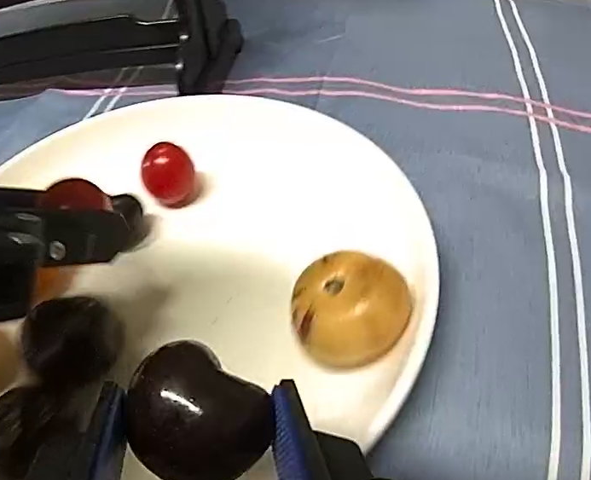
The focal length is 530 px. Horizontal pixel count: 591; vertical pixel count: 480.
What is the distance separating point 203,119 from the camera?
0.966ft

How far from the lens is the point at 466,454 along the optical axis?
6.79 inches

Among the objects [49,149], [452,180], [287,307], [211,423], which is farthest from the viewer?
[49,149]

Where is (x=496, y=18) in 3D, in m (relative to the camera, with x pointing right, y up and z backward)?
(0.167, 0.175, -0.373)

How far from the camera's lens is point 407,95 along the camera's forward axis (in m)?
0.314

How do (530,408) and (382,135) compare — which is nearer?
(530,408)

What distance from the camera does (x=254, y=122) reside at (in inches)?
11.30

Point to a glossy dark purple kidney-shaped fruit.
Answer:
(197, 415)

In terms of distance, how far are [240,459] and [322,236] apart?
0.148 m

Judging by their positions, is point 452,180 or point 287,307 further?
point 452,180

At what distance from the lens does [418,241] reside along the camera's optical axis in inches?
8.27

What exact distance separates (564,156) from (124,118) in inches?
10.12

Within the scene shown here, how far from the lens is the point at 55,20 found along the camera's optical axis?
406 mm

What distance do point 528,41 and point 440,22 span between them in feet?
0.232

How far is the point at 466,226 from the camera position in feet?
0.790

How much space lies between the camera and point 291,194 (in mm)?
264

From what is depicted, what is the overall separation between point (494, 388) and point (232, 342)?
10.9cm

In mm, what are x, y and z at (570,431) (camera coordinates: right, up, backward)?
(107, -69, -170)
